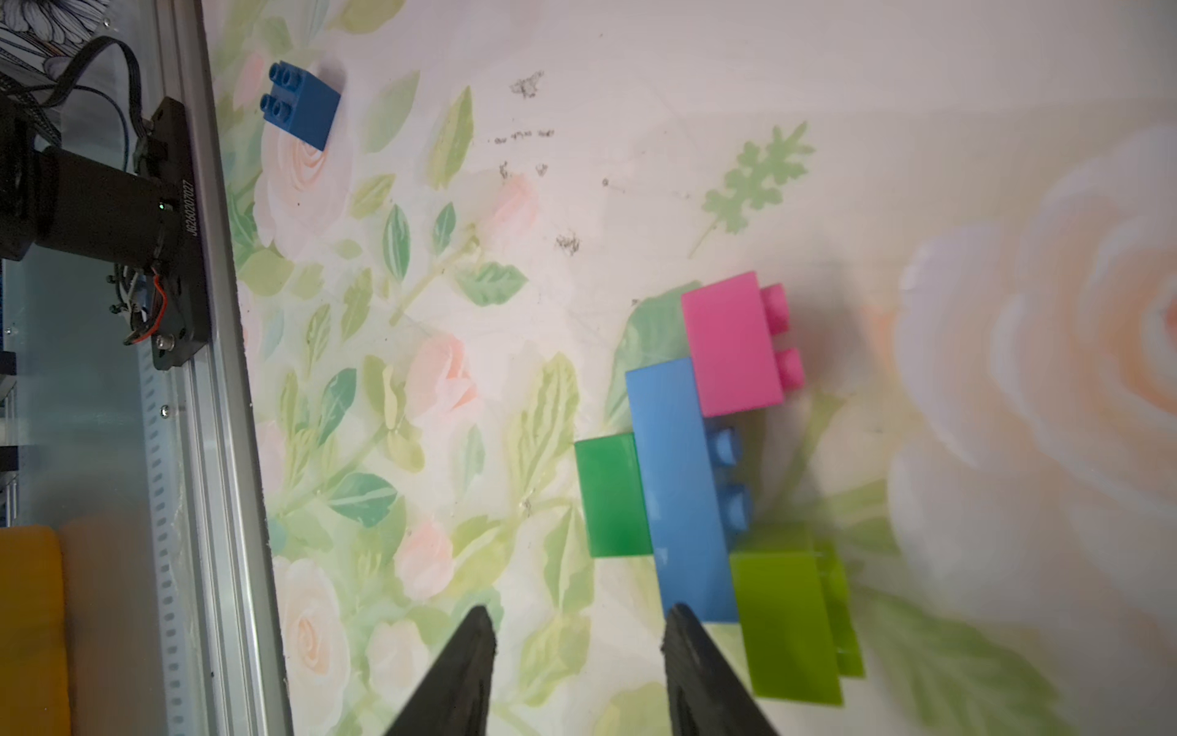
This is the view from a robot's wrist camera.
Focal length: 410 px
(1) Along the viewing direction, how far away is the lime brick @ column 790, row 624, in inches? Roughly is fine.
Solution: Its depth is about 4 inches.
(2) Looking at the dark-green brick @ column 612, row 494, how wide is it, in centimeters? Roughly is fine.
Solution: My estimate is 2 centimeters.
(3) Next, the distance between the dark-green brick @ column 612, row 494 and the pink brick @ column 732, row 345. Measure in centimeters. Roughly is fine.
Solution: Roughly 6 centimeters in a straight line.
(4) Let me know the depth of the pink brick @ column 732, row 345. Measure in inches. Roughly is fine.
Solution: Estimated at 4 inches.
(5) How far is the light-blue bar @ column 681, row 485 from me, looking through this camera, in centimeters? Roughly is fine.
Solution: I'd say 12 centimeters.
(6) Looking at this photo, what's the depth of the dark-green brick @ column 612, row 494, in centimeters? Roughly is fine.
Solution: 13 centimeters from the camera.
